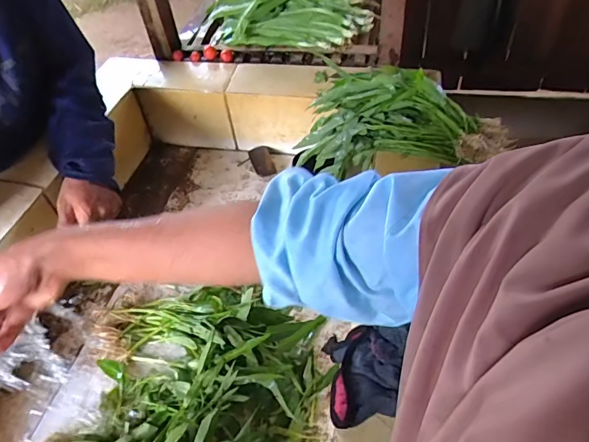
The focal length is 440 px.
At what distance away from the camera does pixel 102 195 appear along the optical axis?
65.0cm

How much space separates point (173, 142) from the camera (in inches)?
37.58

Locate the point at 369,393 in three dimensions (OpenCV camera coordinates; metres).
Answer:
(0.071, 0.164, 0.419)

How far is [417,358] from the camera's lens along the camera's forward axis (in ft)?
0.93

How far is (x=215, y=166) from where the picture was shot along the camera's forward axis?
2.963 feet

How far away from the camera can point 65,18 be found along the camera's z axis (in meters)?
0.71

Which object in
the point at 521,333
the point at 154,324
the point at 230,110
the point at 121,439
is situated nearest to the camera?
the point at 521,333

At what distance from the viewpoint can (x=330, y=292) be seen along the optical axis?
0.35m

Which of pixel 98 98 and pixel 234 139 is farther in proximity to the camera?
pixel 234 139

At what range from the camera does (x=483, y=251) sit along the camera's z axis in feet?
0.84

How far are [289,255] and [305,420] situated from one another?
298mm

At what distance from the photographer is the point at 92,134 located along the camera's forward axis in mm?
699

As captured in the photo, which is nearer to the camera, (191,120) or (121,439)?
(121,439)

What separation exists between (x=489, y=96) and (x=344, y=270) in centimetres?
210.6

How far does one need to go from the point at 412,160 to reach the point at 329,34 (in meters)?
0.34

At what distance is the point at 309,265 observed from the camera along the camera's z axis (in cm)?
34.8

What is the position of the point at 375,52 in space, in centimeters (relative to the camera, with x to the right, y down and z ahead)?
(15.3, -31.7, 82.7)

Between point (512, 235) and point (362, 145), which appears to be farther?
point (362, 145)

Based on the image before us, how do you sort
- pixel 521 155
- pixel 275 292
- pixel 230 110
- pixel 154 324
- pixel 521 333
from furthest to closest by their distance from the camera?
pixel 230 110
pixel 154 324
pixel 275 292
pixel 521 155
pixel 521 333

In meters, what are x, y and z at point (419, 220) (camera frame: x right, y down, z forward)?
(0.083, -0.001, 0.293)

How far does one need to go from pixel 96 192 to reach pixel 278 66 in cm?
42.6

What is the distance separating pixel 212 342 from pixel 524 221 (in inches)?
17.65

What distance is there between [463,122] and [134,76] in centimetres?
66.2
